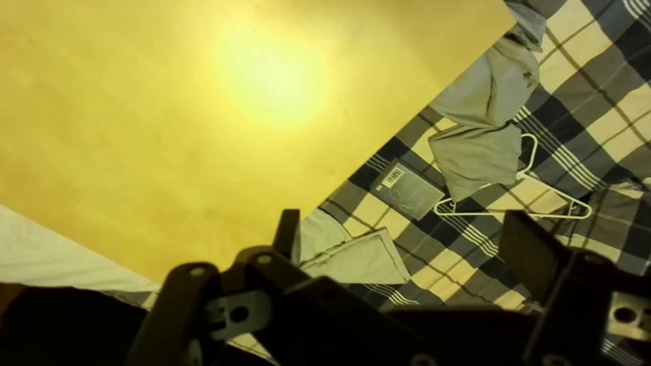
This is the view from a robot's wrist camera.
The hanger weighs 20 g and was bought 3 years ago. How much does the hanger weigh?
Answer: 20 g
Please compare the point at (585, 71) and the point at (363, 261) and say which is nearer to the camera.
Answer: Closer: the point at (585, 71)
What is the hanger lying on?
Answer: The hanger is lying on the plaid fabric.
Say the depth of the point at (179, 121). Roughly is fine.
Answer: Somewhere near 41 centimeters.
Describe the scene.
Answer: A large, plain tan board or panel with a bright glare fills the upper left. Beside it, grey cloths, a white hanger and a dark flat package lie on plaid fabric. Dark gripper parts show along the bottom edge.
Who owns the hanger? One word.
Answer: Unknown
